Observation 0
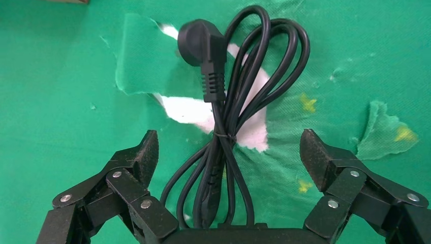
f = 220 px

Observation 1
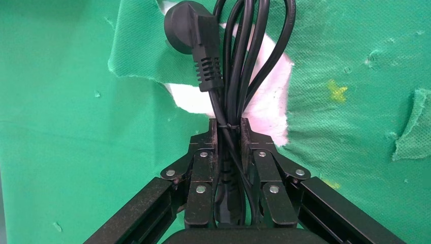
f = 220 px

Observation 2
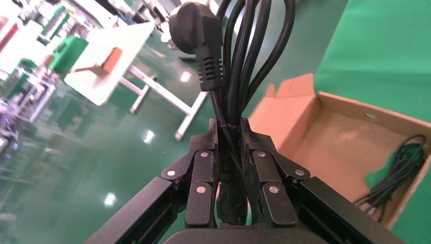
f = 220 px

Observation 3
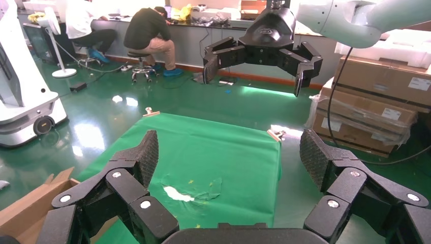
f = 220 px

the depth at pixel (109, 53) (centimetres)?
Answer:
412.2
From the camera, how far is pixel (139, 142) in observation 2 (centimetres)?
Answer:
195.3
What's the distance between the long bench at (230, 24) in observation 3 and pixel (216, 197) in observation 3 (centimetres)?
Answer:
289.8
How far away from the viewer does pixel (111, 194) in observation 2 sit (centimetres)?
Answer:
183.0
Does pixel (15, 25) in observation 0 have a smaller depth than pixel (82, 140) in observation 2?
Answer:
Yes
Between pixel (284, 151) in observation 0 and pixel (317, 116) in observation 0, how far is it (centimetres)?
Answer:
3.8
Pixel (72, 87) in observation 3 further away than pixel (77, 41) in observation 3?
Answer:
No
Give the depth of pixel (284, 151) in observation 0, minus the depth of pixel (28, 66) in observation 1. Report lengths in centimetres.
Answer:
-7.6
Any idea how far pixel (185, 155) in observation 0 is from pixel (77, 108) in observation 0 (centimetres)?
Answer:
14.3
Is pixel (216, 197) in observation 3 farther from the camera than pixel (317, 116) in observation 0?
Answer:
Yes
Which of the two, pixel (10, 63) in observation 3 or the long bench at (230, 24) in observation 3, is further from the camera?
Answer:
long bench at (230, 24) in observation 3
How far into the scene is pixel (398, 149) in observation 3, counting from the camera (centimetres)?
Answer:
192.9
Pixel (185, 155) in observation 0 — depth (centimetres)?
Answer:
22.2
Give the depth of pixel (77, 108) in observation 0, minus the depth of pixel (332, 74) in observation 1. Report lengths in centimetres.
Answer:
10.8
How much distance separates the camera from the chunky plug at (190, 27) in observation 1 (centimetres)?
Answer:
13.5
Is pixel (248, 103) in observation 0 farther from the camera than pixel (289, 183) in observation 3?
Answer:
No
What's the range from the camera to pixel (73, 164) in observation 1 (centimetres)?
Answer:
25.9
